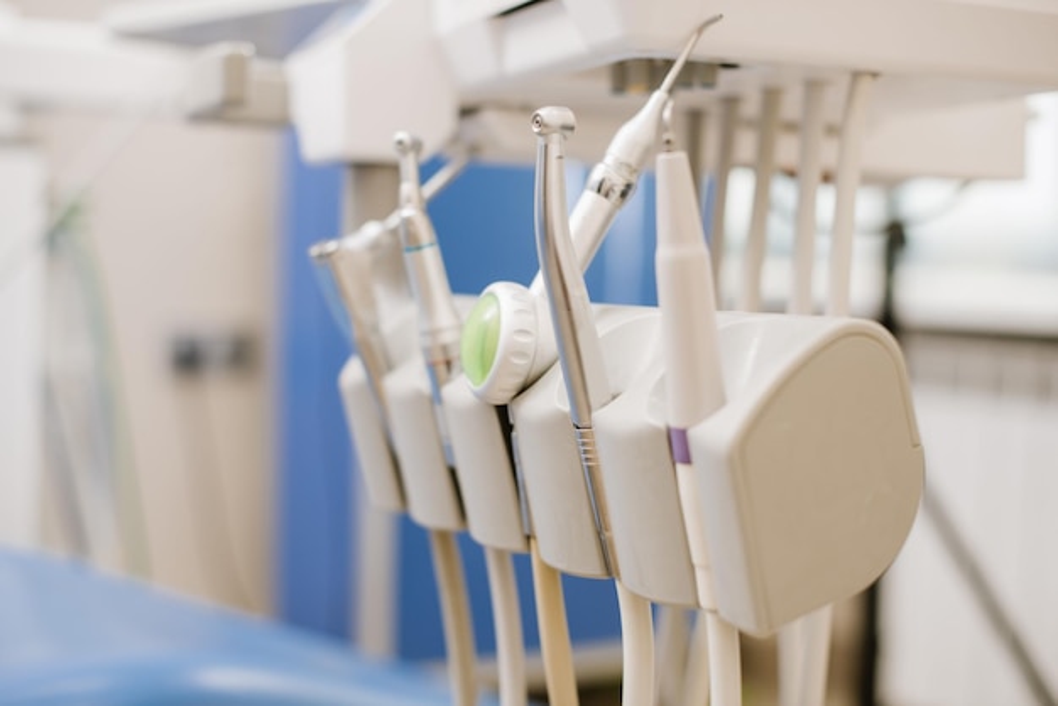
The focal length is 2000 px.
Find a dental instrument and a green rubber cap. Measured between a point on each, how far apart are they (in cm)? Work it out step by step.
Dental instrument: at (588, 228), depth ~ 70.9 cm
Green rubber cap: at (480, 338), depth ~ 70.8 cm
Offset in the image plane ~ 5.5 cm
Depth offset = 70.9 - 70.8 = 0.1 cm
Distance = sqrt(offset in the image plane**2 + depth offset**2) = sqrt(5.5**2 + 0.1**2) = 5.5 cm
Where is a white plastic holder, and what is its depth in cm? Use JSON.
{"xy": [805, 467], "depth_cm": 63.1}
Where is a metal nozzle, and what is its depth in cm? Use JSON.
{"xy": [687, 54], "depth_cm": 68.3}
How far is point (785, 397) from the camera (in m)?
0.623
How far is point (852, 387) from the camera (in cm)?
64.2
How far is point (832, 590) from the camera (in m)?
0.648
